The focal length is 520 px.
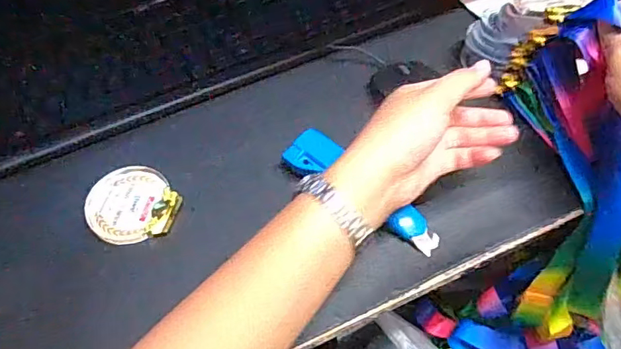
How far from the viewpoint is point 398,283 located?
1.313 feet

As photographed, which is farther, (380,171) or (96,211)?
(96,211)

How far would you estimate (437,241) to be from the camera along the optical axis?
412 millimetres

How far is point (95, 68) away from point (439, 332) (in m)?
0.535

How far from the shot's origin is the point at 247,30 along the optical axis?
0.524m

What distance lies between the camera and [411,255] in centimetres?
41.0

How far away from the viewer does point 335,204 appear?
1.035ft

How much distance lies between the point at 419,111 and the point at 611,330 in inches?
14.51

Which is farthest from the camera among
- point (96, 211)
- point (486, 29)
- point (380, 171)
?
point (486, 29)

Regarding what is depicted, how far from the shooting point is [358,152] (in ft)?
1.072

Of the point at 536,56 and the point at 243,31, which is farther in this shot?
the point at 243,31

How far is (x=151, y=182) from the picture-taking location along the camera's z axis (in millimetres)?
443

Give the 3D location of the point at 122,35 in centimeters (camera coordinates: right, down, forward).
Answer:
(-18.6, -13.8, 51.7)

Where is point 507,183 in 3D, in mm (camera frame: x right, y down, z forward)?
(166, 8, 441)

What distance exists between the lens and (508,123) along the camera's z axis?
0.395 meters

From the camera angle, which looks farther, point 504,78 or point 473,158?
point 504,78

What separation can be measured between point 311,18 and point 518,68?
208 mm

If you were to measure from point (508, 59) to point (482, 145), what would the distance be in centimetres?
12.3

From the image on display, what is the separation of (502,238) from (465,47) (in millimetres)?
197

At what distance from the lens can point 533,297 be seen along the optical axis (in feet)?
1.773

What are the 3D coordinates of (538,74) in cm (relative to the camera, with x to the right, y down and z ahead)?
(19.6, -8.6, 44.8)

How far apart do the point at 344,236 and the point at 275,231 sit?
0.042 m

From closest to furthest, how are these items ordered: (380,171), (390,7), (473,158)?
(380,171) < (473,158) < (390,7)
